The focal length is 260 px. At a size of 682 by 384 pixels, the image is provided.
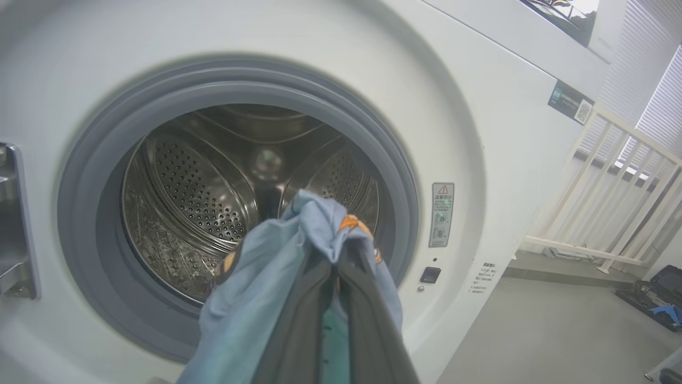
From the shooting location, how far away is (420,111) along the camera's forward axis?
0.220 metres

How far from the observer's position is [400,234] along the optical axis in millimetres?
268

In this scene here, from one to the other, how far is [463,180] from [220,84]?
232 mm

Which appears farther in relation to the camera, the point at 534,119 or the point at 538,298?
the point at 538,298

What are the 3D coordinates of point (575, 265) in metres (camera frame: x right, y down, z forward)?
(1.382, 0.469, 1.476)

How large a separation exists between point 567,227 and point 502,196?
1.536 meters

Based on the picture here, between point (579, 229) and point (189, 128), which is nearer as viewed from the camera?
point (189, 128)

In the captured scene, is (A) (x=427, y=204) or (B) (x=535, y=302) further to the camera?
(B) (x=535, y=302)

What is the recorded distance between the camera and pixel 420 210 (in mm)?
266

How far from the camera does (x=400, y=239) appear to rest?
271 mm

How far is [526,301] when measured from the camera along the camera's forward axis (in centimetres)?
115.5

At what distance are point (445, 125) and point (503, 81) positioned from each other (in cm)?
5.9

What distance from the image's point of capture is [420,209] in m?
0.265

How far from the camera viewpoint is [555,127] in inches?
9.80

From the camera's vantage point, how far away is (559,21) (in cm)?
21.1

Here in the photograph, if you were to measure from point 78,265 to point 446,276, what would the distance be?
1.187 ft

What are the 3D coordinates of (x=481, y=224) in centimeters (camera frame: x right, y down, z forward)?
(15.0, 4.0, 27.3)
